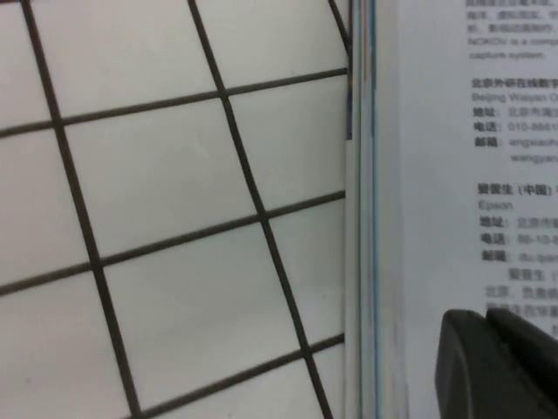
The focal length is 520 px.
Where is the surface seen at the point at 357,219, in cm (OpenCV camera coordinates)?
(3.2, 0.1, 20.3)

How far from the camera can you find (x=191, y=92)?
201 mm

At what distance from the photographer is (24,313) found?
16.6 centimetres

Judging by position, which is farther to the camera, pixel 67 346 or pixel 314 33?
pixel 314 33

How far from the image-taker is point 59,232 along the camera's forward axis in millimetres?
175

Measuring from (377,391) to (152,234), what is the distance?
0.315 feet

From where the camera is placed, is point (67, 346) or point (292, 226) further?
point (292, 226)

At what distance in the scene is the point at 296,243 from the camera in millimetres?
195

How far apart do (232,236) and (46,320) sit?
66 millimetres

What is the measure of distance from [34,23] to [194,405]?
0.147 m

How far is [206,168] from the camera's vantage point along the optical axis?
0.637 ft

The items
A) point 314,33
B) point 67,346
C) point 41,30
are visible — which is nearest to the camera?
point 67,346

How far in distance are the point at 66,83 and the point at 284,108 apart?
0.081 meters

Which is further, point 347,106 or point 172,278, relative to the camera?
point 347,106

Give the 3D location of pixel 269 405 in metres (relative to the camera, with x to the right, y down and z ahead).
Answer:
(-0.002, 0.063, 0.177)

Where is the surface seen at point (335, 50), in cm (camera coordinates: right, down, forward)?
(2.5, -7.0, 22.3)

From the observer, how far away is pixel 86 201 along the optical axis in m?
0.180

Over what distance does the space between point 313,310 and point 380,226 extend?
42mm

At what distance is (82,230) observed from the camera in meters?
0.177

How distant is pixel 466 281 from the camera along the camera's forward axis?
203mm

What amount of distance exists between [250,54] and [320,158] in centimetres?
5.1

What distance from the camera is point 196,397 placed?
0.172 metres

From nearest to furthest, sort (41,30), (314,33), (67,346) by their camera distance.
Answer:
(67,346) < (41,30) < (314,33)
